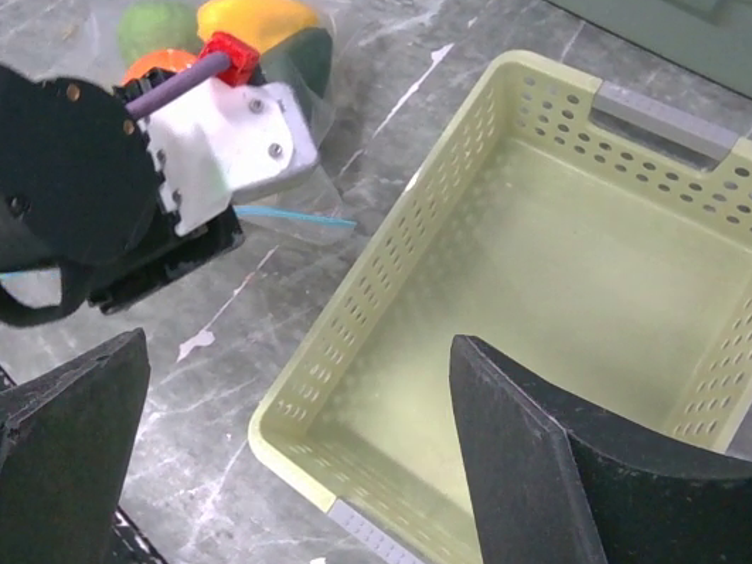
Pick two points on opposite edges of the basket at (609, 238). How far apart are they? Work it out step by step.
True span ≈ 20.9 cm
Edges: (384, 221), (723, 448)
Span in the image = √((723 − 384)² + (448 − 221)²) = 408 px
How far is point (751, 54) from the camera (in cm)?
38.3
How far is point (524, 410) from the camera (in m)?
0.095
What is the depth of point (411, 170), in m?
0.465
